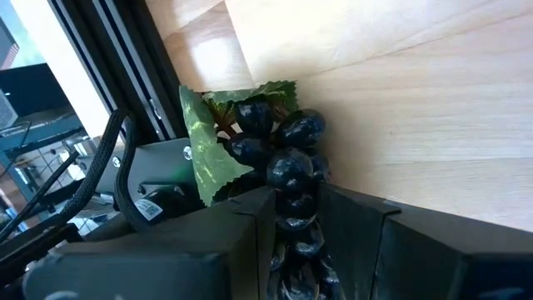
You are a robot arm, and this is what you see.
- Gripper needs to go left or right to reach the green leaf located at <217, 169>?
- left
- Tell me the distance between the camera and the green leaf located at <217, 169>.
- about 109 mm
